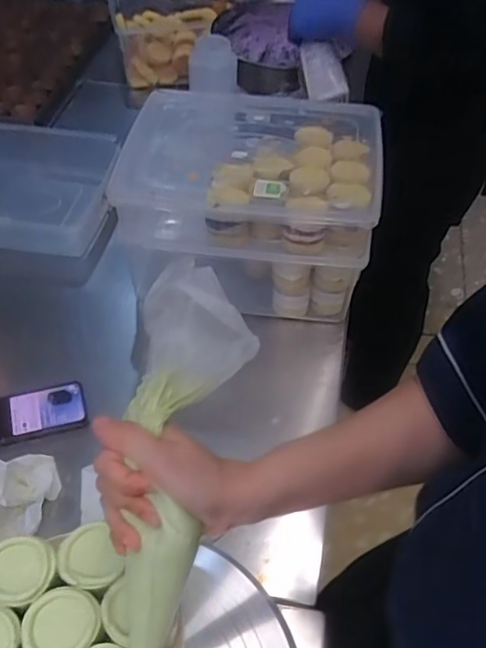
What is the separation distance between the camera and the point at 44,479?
644 mm

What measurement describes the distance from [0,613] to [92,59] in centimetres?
138.7

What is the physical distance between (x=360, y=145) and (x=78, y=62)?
0.901m

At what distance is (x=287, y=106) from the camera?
90.3cm

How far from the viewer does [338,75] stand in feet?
3.150

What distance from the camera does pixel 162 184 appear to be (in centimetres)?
77.6

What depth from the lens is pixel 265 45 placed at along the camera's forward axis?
1.282 m

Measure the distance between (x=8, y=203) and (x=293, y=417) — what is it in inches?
27.24

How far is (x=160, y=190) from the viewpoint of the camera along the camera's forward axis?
30.15 inches

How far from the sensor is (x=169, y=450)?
323 millimetres

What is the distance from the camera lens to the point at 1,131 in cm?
110.0

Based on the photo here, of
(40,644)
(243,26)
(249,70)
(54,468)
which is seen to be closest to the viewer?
(40,644)

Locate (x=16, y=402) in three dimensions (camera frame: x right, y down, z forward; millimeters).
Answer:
(-308, 109, 727)

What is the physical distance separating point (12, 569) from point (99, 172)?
847 millimetres

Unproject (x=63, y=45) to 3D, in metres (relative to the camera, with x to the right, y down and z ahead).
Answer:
(-0.446, -0.663, 1.470)

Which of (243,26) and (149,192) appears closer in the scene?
(149,192)

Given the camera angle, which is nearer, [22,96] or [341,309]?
[341,309]

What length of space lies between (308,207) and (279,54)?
65.1cm

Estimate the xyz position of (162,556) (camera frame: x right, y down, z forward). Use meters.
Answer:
(-0.050, 0.143, 0.316)

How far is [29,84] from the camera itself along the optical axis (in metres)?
1.317

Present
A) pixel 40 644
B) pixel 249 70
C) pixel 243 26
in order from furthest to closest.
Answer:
pixel 243 26 > pixel 249 70 > pixel 40 644

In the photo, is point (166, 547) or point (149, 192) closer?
point (166, 547)

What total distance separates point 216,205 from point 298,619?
1.662ft
